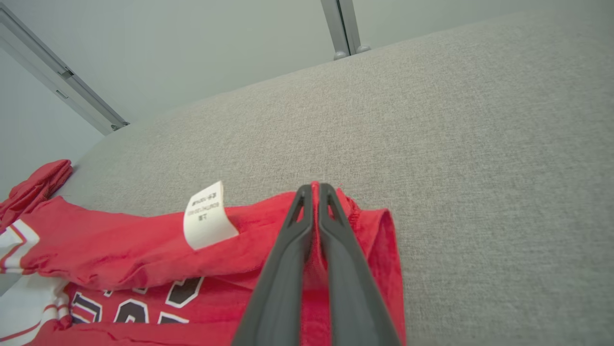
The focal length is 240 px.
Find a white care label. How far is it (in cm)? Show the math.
Pixel: (207, 215)
Edges: (197, 192), (214, 243)
Apparent size = sqrt((214 - 197)**2 + (243 - 192)**2) = 54 px
True size ~ 2.9 cm
Distance from the camera = focal length * true size / apparent size = 240 * 2.9 / 54 = 12.9 cm
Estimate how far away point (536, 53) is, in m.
0.214
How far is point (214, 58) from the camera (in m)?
0.760
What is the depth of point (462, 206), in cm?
14.8
